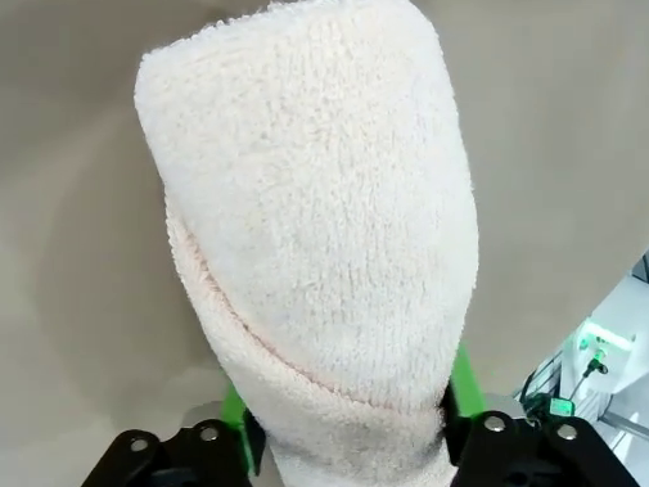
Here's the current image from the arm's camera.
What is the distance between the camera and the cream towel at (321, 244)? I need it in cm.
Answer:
9.2 centimetres.
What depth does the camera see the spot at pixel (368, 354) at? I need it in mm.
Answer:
102 millimetres.
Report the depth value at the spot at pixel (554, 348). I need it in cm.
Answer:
28.8 centimetres.
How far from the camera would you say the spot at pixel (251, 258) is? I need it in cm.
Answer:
9.5 centimetres.
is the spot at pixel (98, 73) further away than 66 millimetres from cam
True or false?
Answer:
True.
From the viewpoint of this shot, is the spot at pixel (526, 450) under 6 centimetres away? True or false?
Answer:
False.
